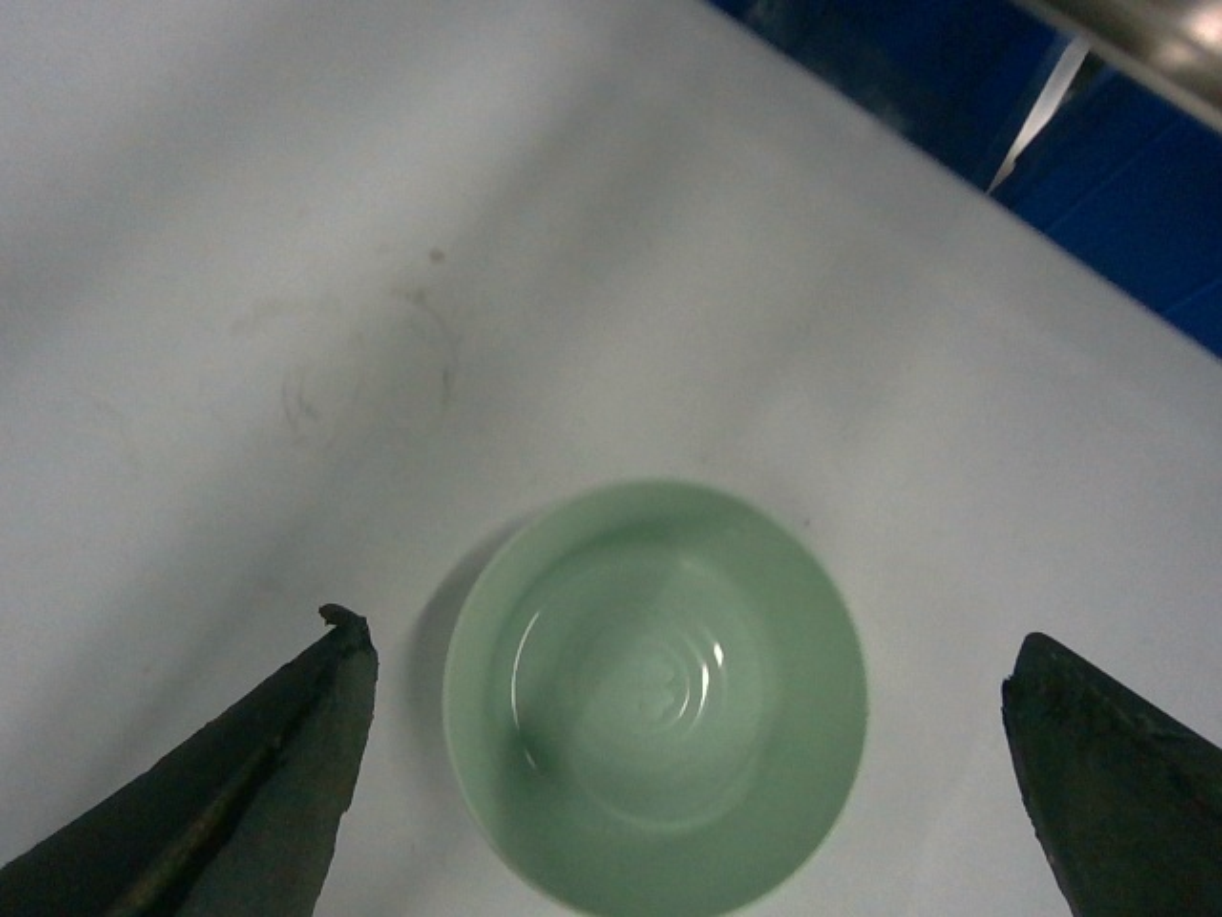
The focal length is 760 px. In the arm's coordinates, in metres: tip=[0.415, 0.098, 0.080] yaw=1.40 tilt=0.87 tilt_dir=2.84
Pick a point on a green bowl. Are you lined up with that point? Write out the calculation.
Green bowl: at (653, 694)
Going straight down, the gripper lands at: (587, 701)
Error right in the image ≈ 0.023 m
Error up in the image ≈ 0.002 m
Image right, in the arm's axes = (cos(yaw), sin(yaw)) = (cos(1.40), sin(1.40)) = (0.170, 0.985)
Image up, in the arm's axes = (-sin(yaw), cos(yaw)) = (-0.985, 0.170)
Move = error right × image right + error up × image up = 0.023 × (0.170, 0.985) + 0.002 × (-0.985, 0.170) = (0.002, 0.023) m
Goal = tip + move = (0.415, 0.098) + (0.002, 0.023) = (0.417, 0.121) m
Distance to move = √(0.002² + 0.023²) = 0.023 m
Lined up (within 0.02 m)? 0.023 ≥ 0.02, so no
